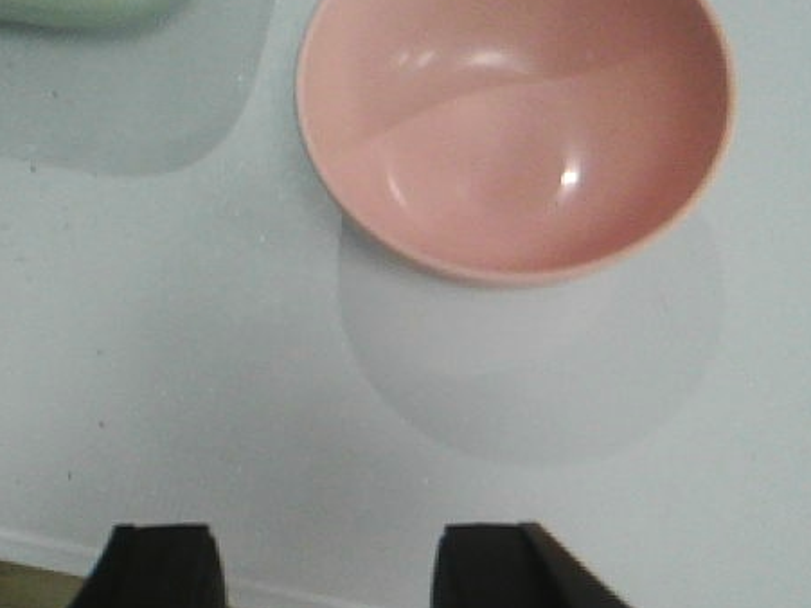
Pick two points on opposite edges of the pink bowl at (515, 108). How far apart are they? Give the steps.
Real span ≈ 13.2 cm
Opposite edges: (299, 113), (729, 113)
Span in the image = 729 − 299 = 430 px
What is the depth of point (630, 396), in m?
0.308
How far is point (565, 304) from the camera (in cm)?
31.9
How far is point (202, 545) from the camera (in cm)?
10.3
